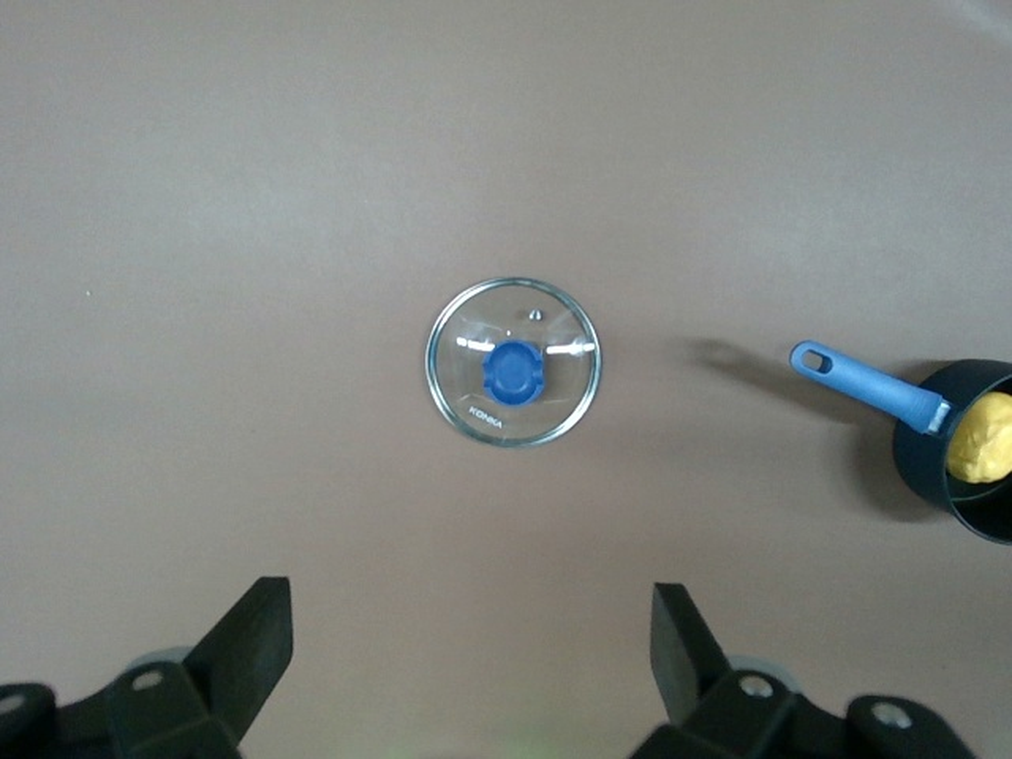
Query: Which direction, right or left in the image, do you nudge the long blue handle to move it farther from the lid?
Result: right
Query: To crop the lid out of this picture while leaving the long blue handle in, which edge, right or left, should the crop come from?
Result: left
